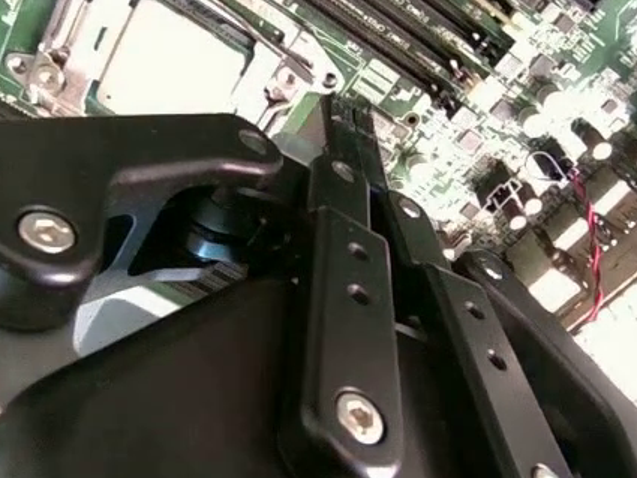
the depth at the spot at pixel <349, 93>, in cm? roughly 21.1 cm
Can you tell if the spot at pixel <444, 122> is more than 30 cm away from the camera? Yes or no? no
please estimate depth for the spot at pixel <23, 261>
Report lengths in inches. roughly 2.6 in
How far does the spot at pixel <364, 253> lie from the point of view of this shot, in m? roughly 0.100 m
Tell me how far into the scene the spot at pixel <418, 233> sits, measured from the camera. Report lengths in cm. roughly 12.6 cm
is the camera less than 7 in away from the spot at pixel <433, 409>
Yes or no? yes
